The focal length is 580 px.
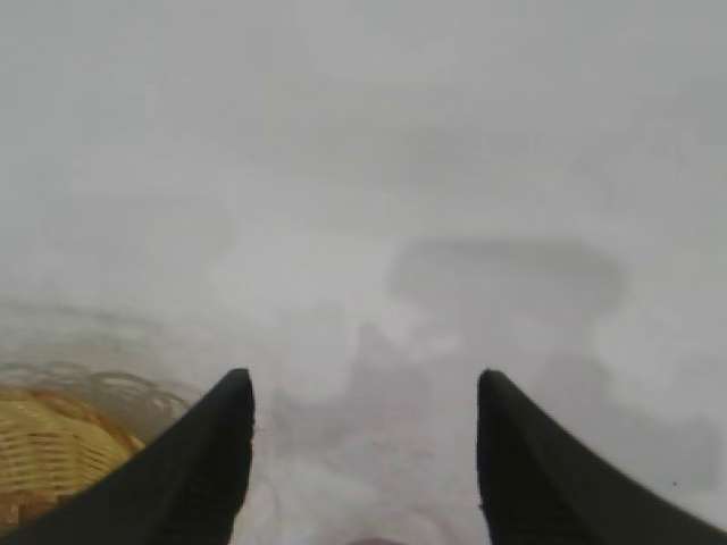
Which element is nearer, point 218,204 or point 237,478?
point 237,478

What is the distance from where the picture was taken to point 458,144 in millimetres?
235

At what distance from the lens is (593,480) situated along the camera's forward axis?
0.265ft

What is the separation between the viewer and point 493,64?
23.7 cm

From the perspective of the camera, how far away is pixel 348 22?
25.6 cm

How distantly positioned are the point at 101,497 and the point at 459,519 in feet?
0.550

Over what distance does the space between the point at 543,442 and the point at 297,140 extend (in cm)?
18.9

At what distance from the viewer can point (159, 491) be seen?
0.077m

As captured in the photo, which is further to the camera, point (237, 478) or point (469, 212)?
point (469, 212)

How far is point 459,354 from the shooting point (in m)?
0.222

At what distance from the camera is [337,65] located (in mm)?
253

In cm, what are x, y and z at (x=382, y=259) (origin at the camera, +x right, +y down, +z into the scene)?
(0.6, -0.1, 23.5)

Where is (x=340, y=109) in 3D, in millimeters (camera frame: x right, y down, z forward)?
(-12, -65, 250)

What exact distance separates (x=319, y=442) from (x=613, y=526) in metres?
0.173

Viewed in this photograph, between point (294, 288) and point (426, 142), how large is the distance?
0.081 meters

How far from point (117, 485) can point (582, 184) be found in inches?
7.57

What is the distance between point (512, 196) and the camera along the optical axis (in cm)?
22.7

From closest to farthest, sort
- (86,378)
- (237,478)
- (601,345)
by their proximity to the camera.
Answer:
(237,478) → (601,345) → (86,378)

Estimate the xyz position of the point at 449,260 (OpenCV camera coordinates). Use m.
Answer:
(0.032, 0.000, 0.229)

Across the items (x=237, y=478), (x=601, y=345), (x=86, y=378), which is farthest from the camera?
(x=86, y=378)

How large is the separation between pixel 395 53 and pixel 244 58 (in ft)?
0.229

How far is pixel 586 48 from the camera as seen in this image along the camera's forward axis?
22.9 centimetres
